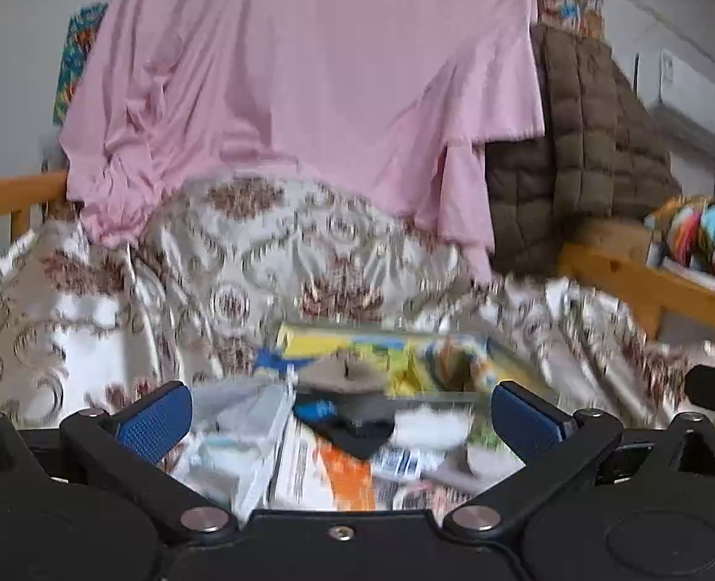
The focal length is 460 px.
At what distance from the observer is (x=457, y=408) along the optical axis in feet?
1.584

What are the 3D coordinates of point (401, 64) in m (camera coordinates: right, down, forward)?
(0.132, -0.653, 1.232)

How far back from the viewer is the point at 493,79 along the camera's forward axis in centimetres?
102.8

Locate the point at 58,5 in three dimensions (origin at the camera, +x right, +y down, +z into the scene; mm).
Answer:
(-881, -838, 965)

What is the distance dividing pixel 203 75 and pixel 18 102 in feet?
1.949

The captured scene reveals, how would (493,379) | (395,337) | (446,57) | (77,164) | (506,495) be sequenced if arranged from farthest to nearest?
(446,57), (77,164), (395,337), (493,379), (506,495)

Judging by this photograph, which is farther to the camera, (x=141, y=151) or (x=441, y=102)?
(x=441, y=102)

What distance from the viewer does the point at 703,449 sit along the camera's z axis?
0.237 ft

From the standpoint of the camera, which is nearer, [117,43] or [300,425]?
[300,425]

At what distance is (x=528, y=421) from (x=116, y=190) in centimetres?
97.2

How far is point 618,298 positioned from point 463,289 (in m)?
0.328

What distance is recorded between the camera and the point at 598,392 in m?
0.589

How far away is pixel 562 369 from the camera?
2.097 feet

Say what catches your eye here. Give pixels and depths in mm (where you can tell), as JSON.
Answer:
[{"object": "dark cloth", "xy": [355, 425], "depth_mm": 422}, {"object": "brown cap-like cloth", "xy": [346, 376]}]

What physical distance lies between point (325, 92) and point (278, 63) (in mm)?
155

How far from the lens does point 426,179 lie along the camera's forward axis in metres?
1.203

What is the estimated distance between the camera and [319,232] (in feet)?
2.830

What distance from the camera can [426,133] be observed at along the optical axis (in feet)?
4.029
